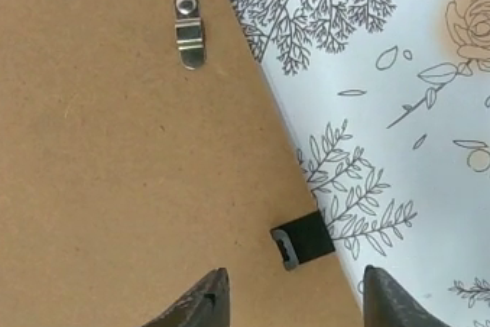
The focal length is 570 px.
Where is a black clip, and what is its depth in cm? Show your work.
Pixel: (301, 239)
Endpoints: (280, 250), (327, 230)
Apparent size = √((327 − 280)² + (250 − 230)²) = 51 px
True size ≈ 1.7 cm
Depth = focal length × true size / apparent size = 570 × 1.7 / 51 = 19.0 cm
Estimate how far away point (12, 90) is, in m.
0.18
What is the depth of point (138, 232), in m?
0.19
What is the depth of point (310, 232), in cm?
18.6
